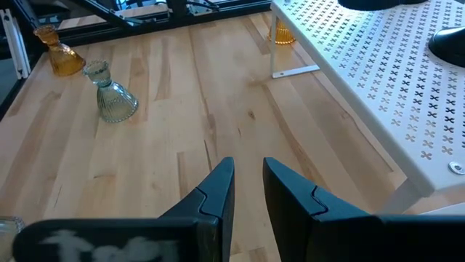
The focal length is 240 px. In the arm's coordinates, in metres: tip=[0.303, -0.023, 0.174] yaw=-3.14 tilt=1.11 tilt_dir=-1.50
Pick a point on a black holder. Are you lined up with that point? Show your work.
Black holder: at (446, 44)
Spot straight below the gripper: below the picture
Error right in the picture ≈ 0.198 m
Error up in the picture ≈ 0.162 m
Picture right, in the arm's axes = (cos(yaw), sin(yaw)) = (cos(-3.14), sin(-3.14)) = (-1.000, -0.002)
Picture up, in the arm's axes = (-sin(yaw), cos(yaw)) = (0.002, -1.000)
Move = error right · picture right + error up · picture up = 0.198 · (-1.000, -0.002) + 0.162 · (0.002, -1.000) = (-0.198, -0.162) m
New position = tip + move = (0.303, -0.023) + (-0.198, -0.162) = (0.105, -0.185) m
Length of the move = √((-0.198)² + (-0.162)²) = 0.256 m
Lined up (within 0.02 m)? 0.256 ≥ 0.02, so no
